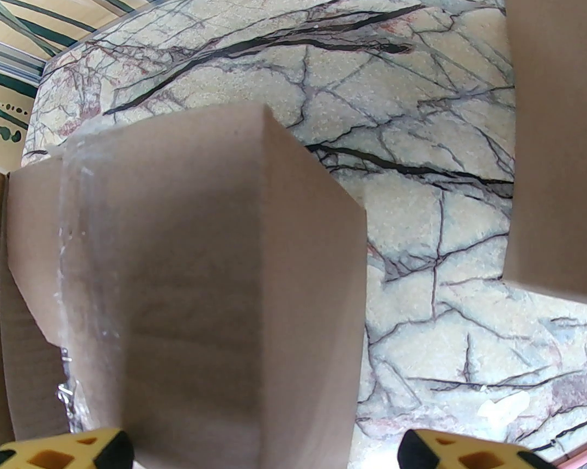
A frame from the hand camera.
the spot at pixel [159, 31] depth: 32.5 cm
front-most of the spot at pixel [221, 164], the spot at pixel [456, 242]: The spot at pixel [221, 164]
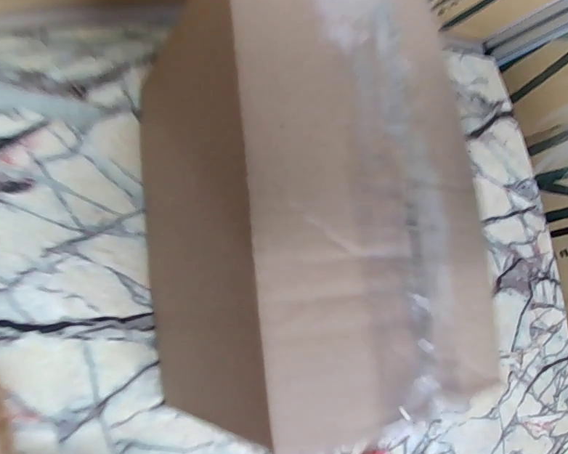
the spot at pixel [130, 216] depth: 31.6 cm
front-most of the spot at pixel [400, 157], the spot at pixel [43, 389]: The spot at pixel [400, 157]
